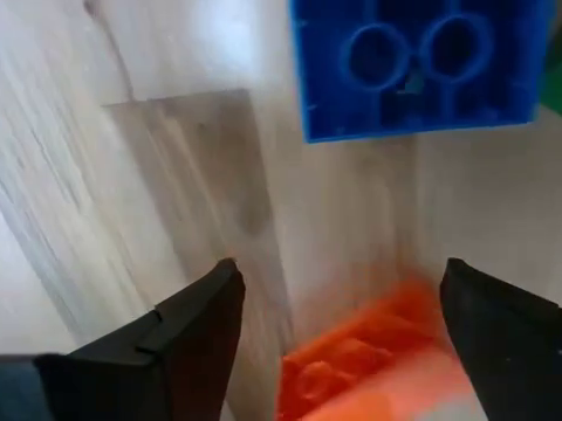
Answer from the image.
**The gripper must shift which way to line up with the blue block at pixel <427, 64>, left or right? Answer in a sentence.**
Aligning the TCP with the blue block at pixel <427, 64> requires a shift to the right.

